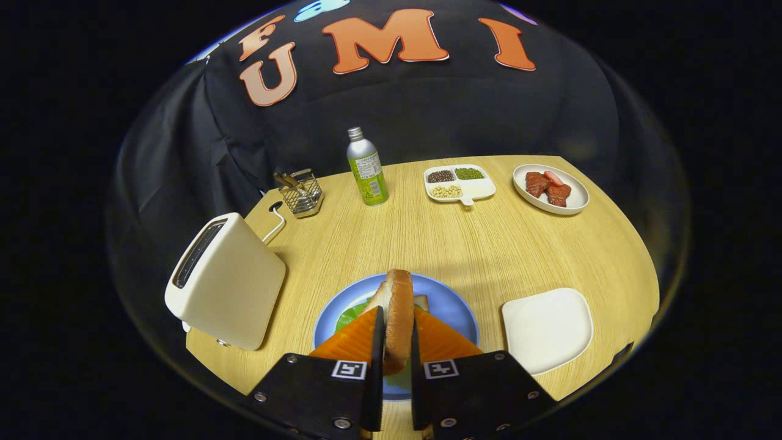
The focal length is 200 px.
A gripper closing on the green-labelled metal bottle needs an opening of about six centimetres.
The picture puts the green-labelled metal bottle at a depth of thirty-eight centimetres.
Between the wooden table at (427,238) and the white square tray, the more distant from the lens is the wooden table.
